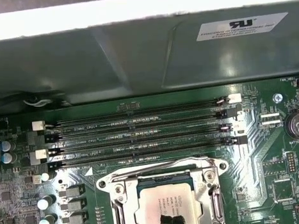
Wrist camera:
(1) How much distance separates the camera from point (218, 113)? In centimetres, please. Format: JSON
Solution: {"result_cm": 19.5}
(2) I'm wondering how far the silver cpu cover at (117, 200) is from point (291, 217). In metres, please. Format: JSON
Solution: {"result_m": 0.137}
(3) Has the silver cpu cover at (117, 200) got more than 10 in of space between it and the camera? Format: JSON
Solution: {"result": false}
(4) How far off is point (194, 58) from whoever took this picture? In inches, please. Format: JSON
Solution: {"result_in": 5.1}
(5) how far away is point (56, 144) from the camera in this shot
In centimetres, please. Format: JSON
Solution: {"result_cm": 19.4}
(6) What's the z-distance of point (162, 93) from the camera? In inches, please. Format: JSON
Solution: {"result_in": 7.9}
